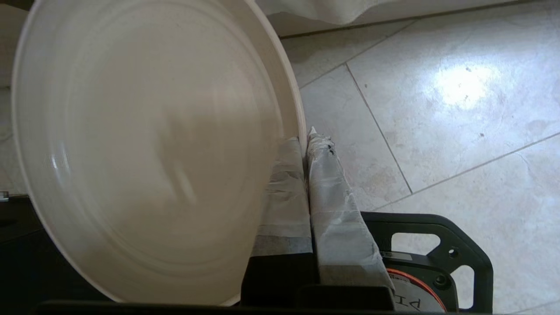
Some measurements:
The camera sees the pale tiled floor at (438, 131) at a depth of 60 cm.
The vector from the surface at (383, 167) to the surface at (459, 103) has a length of 20 cm.
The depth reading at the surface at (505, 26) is 54 cm.
